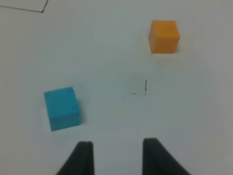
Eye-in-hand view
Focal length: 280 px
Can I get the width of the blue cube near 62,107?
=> 1.6 inches
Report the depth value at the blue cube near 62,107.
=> 14.2 inches
